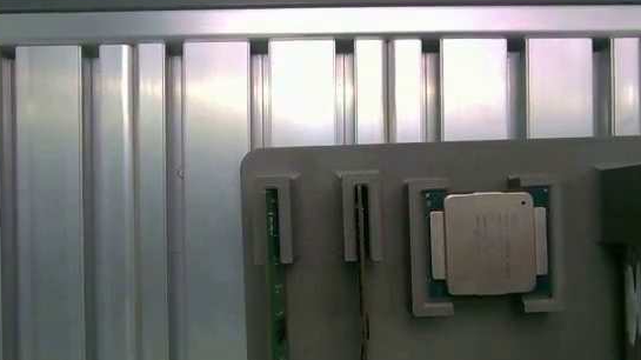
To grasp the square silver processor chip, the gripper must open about 37 mm.
